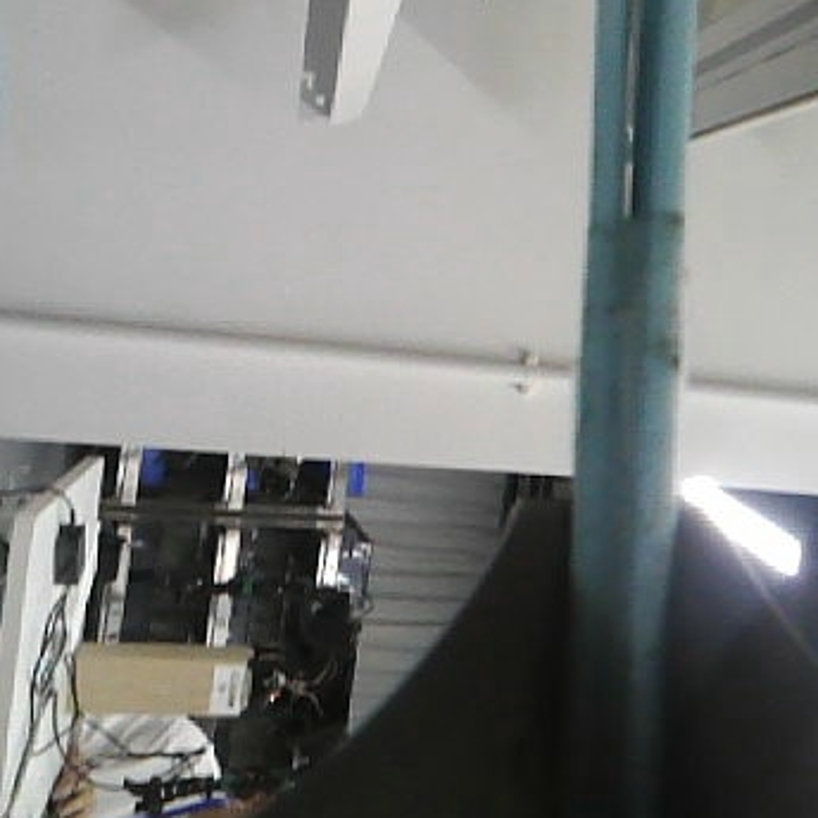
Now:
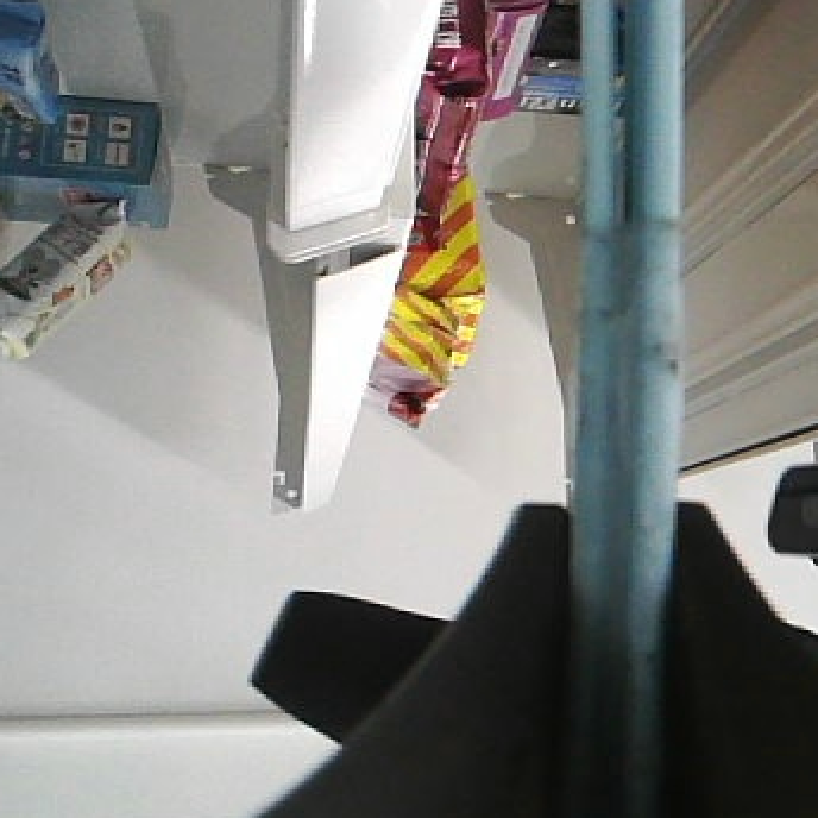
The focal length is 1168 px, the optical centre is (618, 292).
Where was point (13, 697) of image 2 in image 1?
[14, 290]
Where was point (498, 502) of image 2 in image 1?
[543, 152]
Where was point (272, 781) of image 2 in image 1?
[287, 405]
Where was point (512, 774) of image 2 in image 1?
on the gripper
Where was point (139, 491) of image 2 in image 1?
[151, 87]
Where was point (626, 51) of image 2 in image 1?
moved
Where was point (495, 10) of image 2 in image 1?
out of view
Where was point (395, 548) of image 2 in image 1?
[429, 186]
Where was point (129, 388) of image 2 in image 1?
out of view
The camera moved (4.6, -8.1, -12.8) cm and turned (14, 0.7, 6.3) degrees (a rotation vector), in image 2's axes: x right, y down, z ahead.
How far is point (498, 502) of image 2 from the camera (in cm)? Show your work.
In image 1: (543, 152)
Lens distortion: small
Without the rotation = (543, 152) rotated by (-14, -0.7, -6.3) degrees = (529, 448)
Parallax in y = 448 − 502 = -54 px
Pixels from centre = 448 − 292 = 156 px
Depth = (focal length × move down − pixels from centre × move ahead) / parallax = (1168 × (-8.1) − 156 × (-12.8)) / (-54) = (-9460.8 − (-1996.8)) / (-54) = -7464 / (-54) = 138.2 cm
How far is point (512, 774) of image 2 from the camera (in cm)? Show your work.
In image 1: it moves with the camera, so can't triangulate
Depth ≈ 7.2 cm
